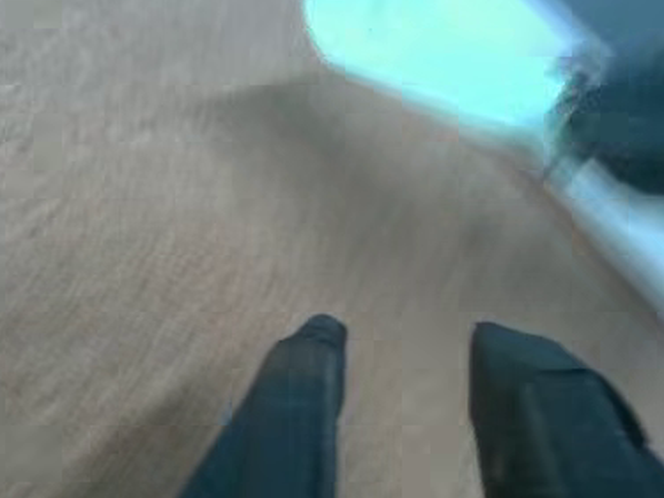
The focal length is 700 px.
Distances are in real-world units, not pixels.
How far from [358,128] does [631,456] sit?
18.5 centimetres

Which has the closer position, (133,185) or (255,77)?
(133,185)

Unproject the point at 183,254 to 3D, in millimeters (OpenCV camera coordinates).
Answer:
(-33, 1, 154)

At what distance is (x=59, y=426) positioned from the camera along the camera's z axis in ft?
0.369

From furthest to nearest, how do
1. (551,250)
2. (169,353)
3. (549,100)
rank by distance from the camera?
(551,250) > (549,100) > (169,353)

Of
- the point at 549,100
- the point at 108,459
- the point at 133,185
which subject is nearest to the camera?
the point at 108,459

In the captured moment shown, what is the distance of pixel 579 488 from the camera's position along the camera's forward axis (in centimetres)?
6.1

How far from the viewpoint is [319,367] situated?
0.258 ft

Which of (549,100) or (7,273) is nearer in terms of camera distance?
(7,273)

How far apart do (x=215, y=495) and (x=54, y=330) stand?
71mm

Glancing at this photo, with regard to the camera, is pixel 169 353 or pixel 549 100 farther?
pixel 549 100

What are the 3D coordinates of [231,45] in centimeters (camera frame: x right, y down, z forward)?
(-3.2, -6.4, 22.6)

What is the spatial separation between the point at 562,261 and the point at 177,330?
0.178m

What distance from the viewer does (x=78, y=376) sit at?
120 millimetres

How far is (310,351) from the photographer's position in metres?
0.085

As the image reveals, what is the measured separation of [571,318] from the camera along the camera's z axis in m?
0.243

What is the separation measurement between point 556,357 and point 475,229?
163 mm

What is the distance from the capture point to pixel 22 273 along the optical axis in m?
0.127

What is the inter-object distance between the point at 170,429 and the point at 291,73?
14.5 cm

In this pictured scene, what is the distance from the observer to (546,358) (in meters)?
0.081

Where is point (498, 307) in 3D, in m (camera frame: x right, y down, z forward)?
(0.052, 0.019, 0.218)

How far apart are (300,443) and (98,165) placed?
0.358 ft

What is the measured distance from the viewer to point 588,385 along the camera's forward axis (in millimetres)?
74
